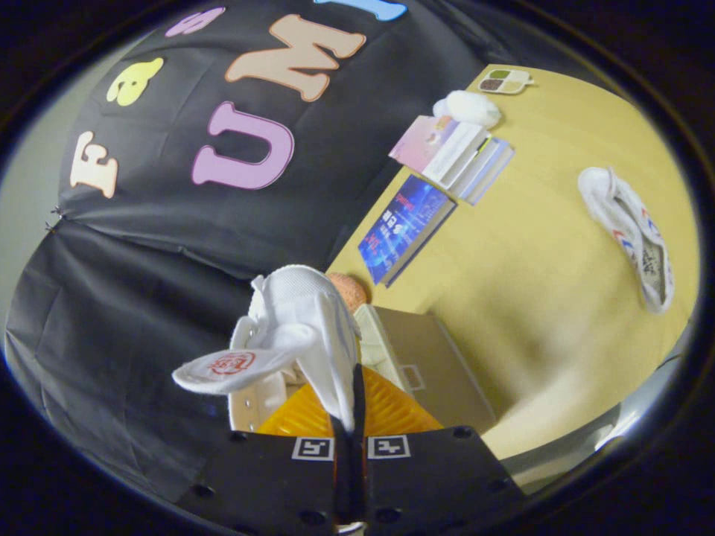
1. What's the depth to the storage box at (433, 358)? Tell me briefly.
Somewhere near 304 mm.
2. What's the depth to the blue book at (404, 227)? Tell me briefly.
Somewhere near 549 mm.
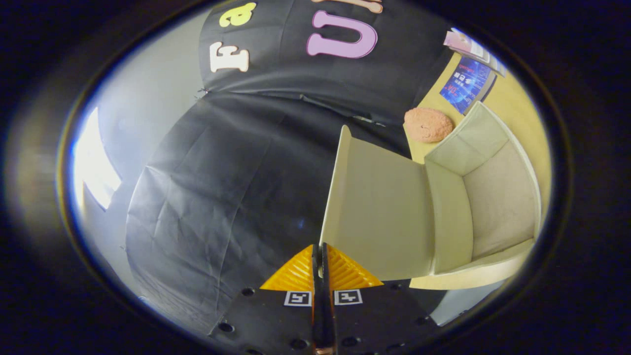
3. What's the depth to the spot at pixel (273, 195)? Tell me briefly.
Somewhere near 650 mm.
4. What's the depth to the spot at pixel (229, 84)? Tell me briefly.
Somewhere near 715 mm.
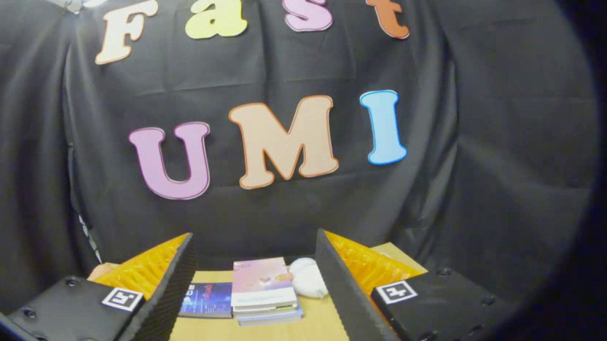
5. What's the depth to the dark blue book at (208, 300)? Tell me briefly.
Somewhere near 558 mm.
6. What's the depth to the spot at pixel (208, 146)? Tell me briefly.
Somewhere near 779 mm.
